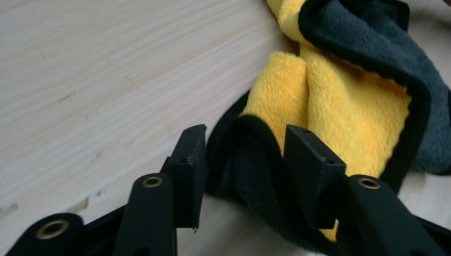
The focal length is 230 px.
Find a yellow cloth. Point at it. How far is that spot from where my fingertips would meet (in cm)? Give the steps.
Where the fingertips would meet: at (245, 143), depth ≈ 11.4 cm
Yellow cloth: at (315, 93), depth ≈ 14.1 cm
Forward = object depth − fingertip depth = 14.1 − 11.4 = 2.7 cm
Right of the fingertips ≈ 4.5 cm
Down from the fingertips ≈ -2.9 cm
Total distance = √(forward² + right² + down²) = √(2.7² + 4.5² + (-2.9)²) = 6.0 cm
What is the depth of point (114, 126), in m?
0.160
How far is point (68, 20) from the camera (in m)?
0.222
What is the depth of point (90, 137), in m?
0.154
